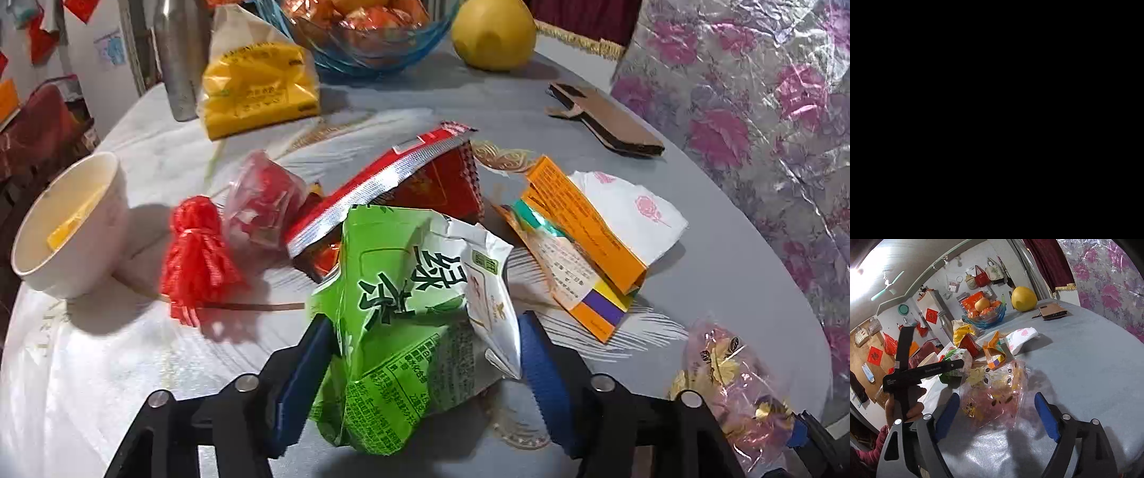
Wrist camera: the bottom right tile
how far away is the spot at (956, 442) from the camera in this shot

about 128 mm

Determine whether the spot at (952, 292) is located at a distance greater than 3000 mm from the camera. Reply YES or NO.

NO

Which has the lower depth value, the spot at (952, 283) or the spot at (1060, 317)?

the spot at (1060, 317)

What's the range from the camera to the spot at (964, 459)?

about 103 mm

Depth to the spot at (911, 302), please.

about 2106 mm

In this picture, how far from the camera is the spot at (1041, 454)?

about 79 mm

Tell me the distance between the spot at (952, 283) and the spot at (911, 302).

about 1392 mm

